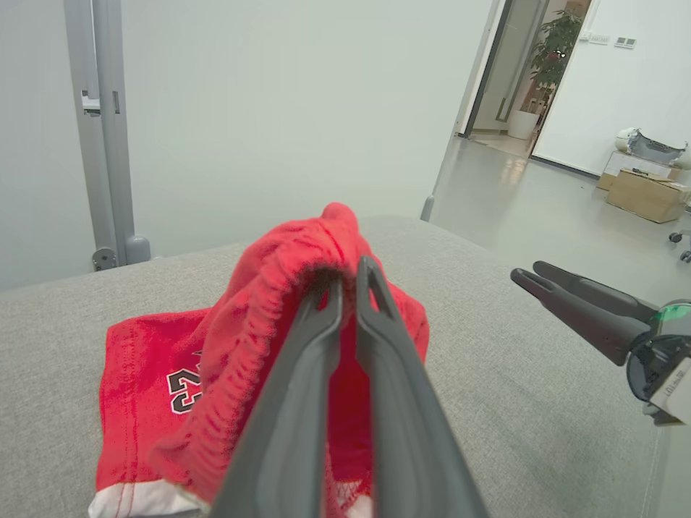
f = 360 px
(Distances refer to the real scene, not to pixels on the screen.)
From the spot at pixel (51, 180) to the spot at pixel (221, 241) it is 33.4 cm.
The direct distance between the spot at pixel (555, 377) and the spot at pixel (75, 123) works out to 71.0 cm.
The camera depth at the spot at pixel (643, 132) is 343.7 cm.
